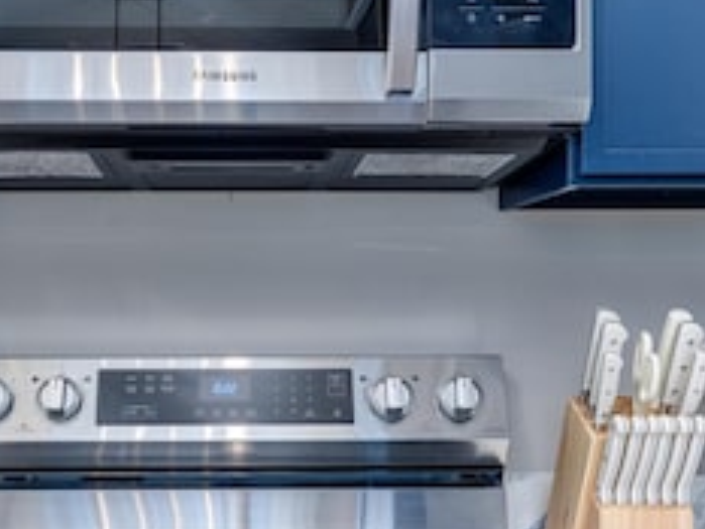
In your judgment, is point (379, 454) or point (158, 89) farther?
point (379, 454)

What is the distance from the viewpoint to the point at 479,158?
1.50 meters

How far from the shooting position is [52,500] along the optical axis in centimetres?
155

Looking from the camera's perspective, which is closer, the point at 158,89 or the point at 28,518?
the point at 158,89

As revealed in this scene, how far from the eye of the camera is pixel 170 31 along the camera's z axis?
1.28 meters

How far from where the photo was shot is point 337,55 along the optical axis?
1.29 m

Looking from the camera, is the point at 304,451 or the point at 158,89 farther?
the point at 304,451

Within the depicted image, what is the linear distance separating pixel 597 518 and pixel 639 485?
0.22 feet

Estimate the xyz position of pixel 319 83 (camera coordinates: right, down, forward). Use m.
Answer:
(-0.04, -0.20, 1.29)

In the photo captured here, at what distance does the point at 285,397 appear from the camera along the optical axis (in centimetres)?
159

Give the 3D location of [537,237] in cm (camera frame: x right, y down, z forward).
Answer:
(27, -4, 172)

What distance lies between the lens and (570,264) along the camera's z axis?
172 cm

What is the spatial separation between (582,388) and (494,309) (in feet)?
0.56

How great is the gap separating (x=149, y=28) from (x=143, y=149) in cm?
19

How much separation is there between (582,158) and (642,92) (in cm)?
10

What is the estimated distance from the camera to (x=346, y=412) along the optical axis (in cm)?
160

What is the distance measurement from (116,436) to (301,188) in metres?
0.45

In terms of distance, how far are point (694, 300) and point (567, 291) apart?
188 mm

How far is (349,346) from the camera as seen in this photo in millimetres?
1679

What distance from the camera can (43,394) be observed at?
1.55 meters

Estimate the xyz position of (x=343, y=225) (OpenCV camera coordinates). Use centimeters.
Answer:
(-2, -6, 170)
